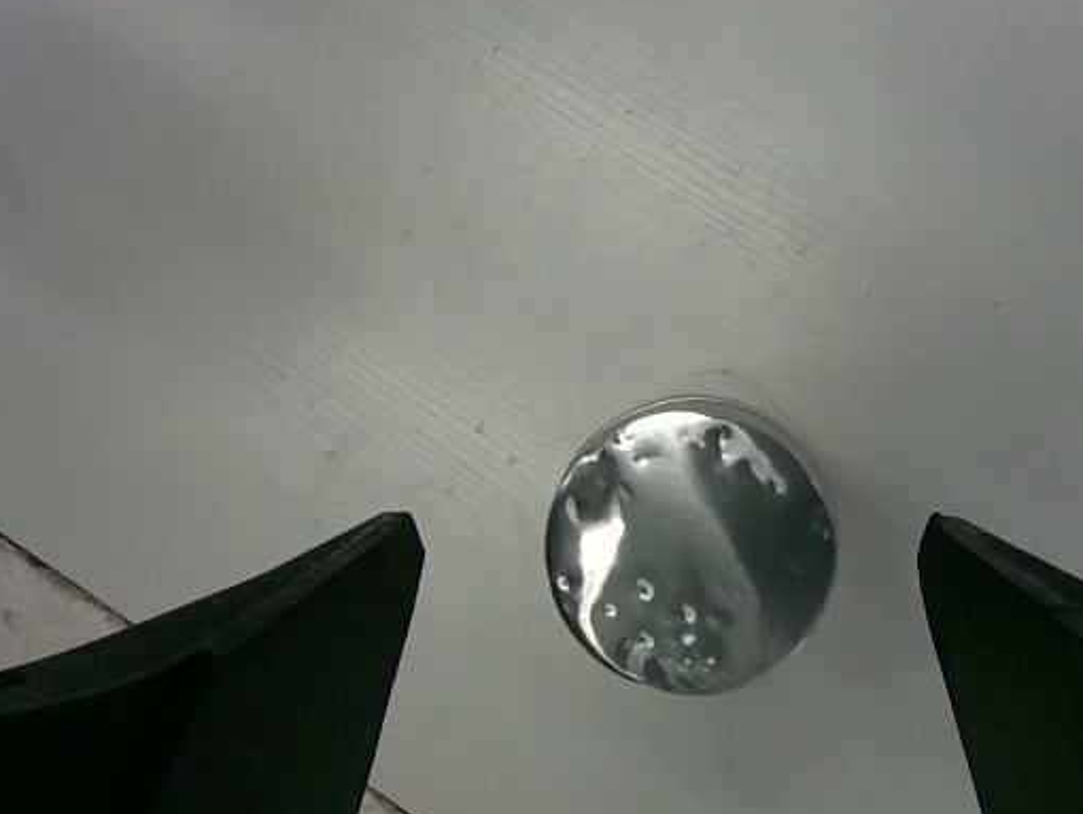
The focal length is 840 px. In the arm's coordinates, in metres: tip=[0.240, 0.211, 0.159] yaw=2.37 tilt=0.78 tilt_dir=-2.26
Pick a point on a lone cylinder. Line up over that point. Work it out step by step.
Lone cylinder: pixel (693, 549)
Where the gripper would land: (672, 511)
Gap right in the image ≈ 0.005 m
Gap up in the image ≈ -0.008 m
Image right, in the arm's axes = (cos(yaw), sin(yaw)) = (cos(2.37), sin(2.37)) = (-0.717, 0.697)
Image up, in the arm's axes = (-sin(yaw), cos(yaw)) = (-0.697, -0.717)
Move = gap right × image right + gap up × image up = 0.005 × (-0.717, 0.697) + (-0.008) × (-0.697, -0.717) = (0.002, 0.009) m
New position = tip + move = (0.240, 0.211) + (0.002, 0.009) = (0.242, 0.220) m
Distance to move = √(0.002² + 0.009²) = 0.009 m
Already lined up (within 0.02 m)? 0.009 < 0.02, so yes
